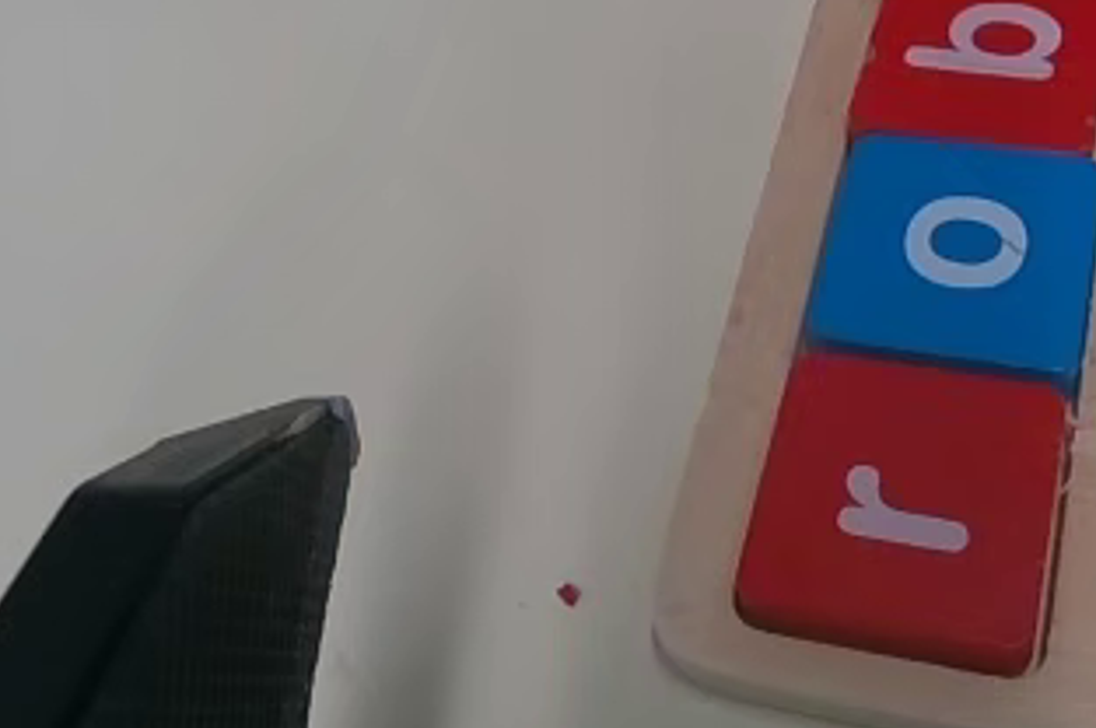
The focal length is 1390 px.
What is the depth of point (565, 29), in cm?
19.2
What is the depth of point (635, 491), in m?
0.15
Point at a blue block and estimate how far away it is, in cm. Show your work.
Position in the image: (961, 243)
Opposite edges: (827, 228), (1092, 275)
Size in the image = √((1092 - 827)² + (275 - 228)²) = 269 px
Actual size ≈ 2.9 cm
Depth = focal length · actual size / size in the image = 1390 · 2.9 / 269 = 15.0 cm
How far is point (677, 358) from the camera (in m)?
0.16
